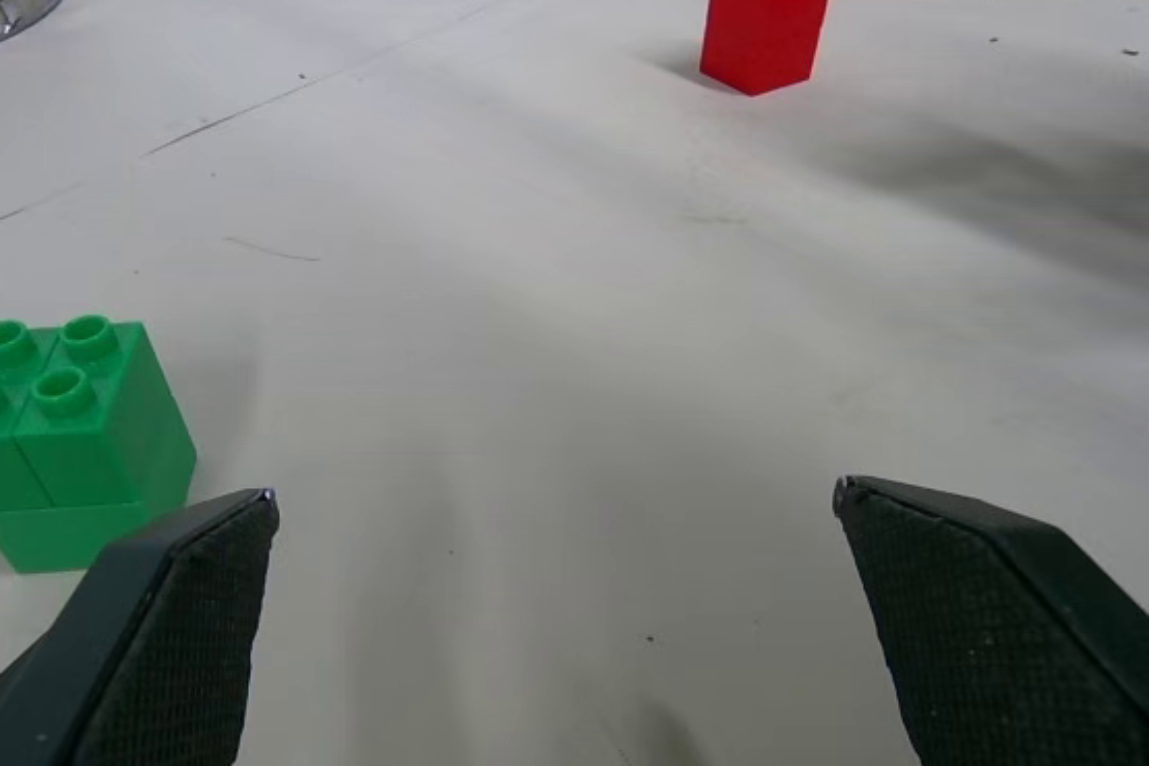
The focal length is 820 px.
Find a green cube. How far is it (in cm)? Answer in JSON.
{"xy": [59, 442], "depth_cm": 13.6}
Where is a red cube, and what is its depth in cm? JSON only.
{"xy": [764, 23], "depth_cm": 27.5}
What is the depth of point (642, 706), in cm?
13.3
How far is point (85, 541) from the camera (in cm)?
15.4
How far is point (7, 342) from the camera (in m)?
0.149
